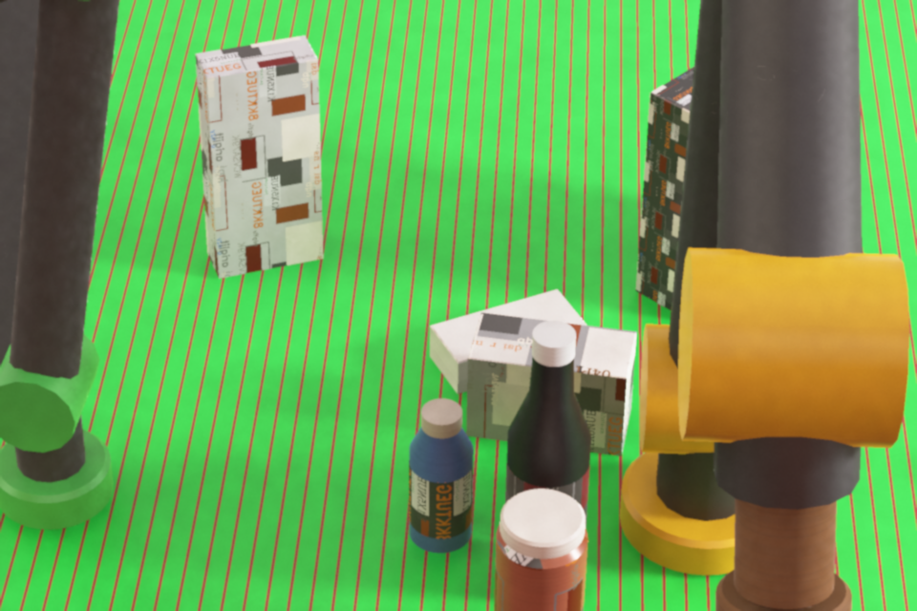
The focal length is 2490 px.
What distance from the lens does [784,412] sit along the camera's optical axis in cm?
118.1

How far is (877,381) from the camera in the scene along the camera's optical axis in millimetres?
1171

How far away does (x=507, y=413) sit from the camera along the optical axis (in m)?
1.96

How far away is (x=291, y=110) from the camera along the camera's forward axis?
6.770ft

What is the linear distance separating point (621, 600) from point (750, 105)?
0.67 metres

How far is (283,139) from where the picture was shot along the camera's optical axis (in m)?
2.08

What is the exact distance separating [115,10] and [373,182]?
64.3 centimetres

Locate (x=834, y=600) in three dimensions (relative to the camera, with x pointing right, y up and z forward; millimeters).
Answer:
(190, -149, 1257)

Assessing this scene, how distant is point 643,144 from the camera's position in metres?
2.31

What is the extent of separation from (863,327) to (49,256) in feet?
2.47

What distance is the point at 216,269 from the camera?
2.15 meters

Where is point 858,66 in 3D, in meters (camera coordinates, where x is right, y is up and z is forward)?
(0.207, 0.124, 1.292)

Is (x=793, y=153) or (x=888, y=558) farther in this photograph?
(x=888, y=558)

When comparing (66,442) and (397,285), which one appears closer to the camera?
(66,442)

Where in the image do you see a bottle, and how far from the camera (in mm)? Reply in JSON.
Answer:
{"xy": [440, 479], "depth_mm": 1835}

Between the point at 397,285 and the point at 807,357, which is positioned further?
the point at 397,285

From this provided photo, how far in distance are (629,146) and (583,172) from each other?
2.44 inches

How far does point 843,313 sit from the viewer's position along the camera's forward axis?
3.848 feet
